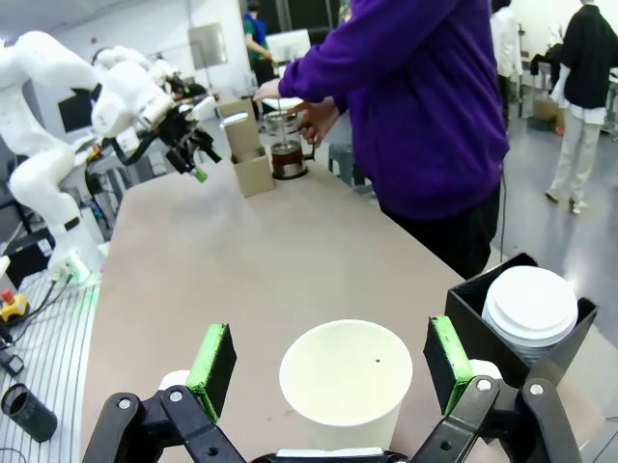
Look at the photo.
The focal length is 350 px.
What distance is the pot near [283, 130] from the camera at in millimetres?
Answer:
approx. 860 millimetres
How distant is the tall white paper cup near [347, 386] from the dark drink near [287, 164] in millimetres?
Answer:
approx. 729 millimetres
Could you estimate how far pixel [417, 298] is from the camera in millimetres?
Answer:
approx. 487 millimetres
